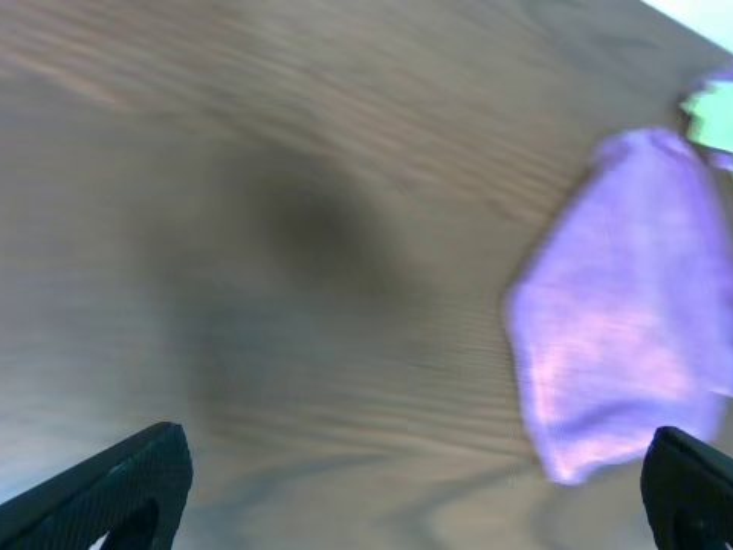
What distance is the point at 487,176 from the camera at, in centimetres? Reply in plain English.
The camera is separated from the point at 487,176 by 39.1 centimetres.
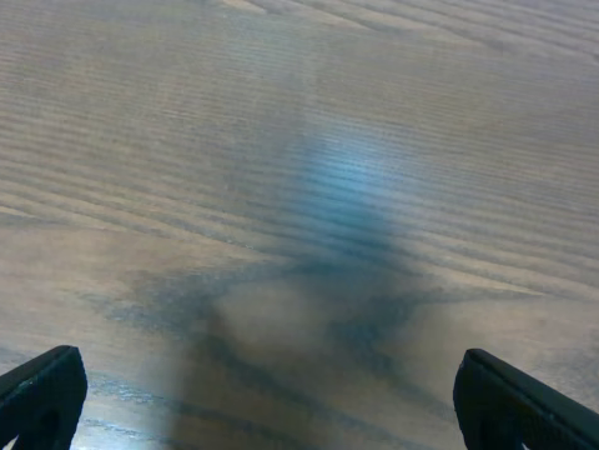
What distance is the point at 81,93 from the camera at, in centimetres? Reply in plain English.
The camera is separated from the point at 81,93 by 23.4 centimetres.
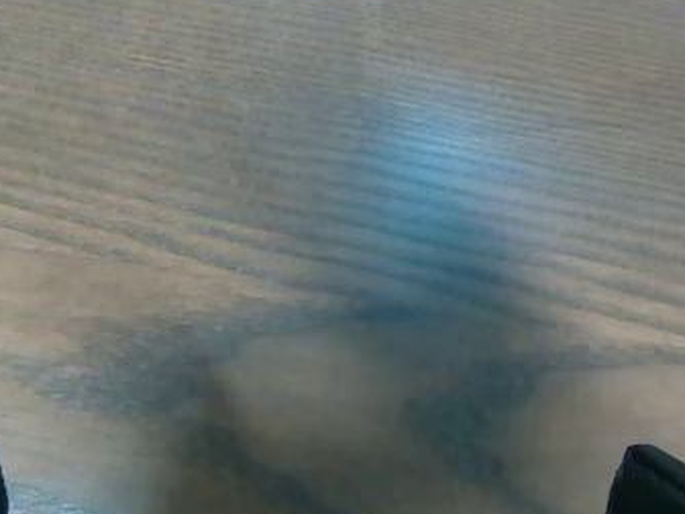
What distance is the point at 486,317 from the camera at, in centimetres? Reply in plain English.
The camera is separated from the point at 486,317 by 21.4 centimetres.
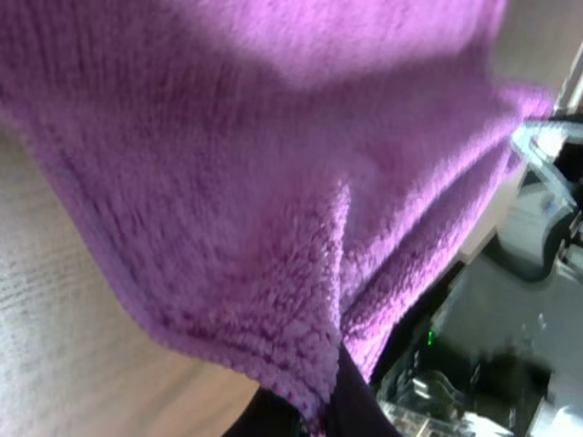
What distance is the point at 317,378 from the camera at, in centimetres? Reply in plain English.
The camera is separated from the point at 317,378 by 7.1 centimetres.
